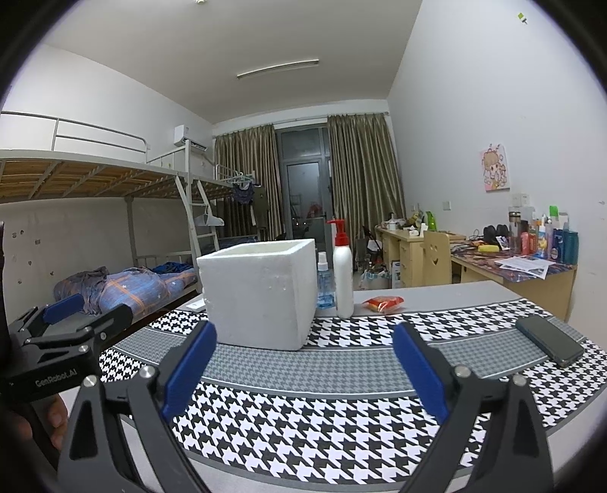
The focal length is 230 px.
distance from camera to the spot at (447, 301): 46.8cm
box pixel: (262, 294)
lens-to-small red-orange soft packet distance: 46.2cm
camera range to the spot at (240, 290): 35.2cm
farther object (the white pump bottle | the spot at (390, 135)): the spot at (390, 135)
